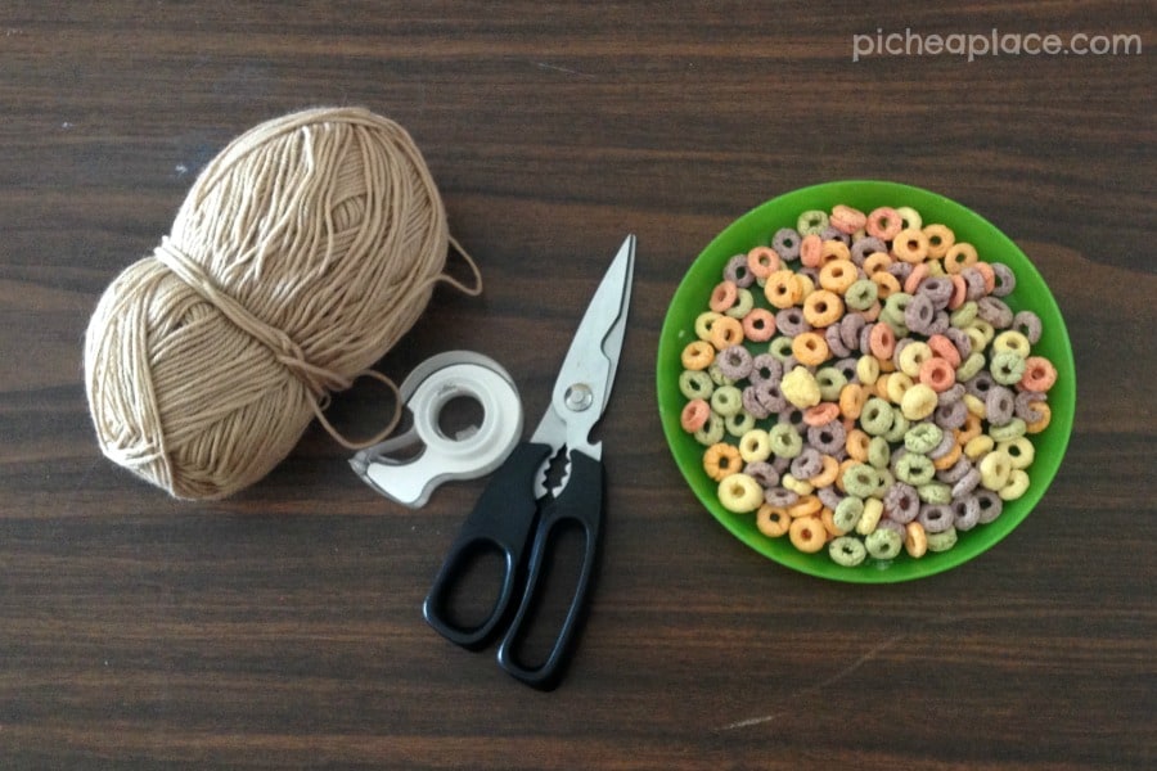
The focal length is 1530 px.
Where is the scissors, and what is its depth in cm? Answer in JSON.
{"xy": [543, 505], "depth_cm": 70.9}
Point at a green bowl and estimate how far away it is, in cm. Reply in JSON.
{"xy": [1018, 301], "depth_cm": 71.1}
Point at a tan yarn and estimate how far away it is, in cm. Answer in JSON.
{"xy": [266, 301], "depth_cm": 66.0}
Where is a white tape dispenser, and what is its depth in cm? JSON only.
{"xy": [428, 438], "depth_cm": 71.8}
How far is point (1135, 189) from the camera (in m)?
0.73
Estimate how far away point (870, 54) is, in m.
0.75
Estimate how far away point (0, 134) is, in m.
0.77
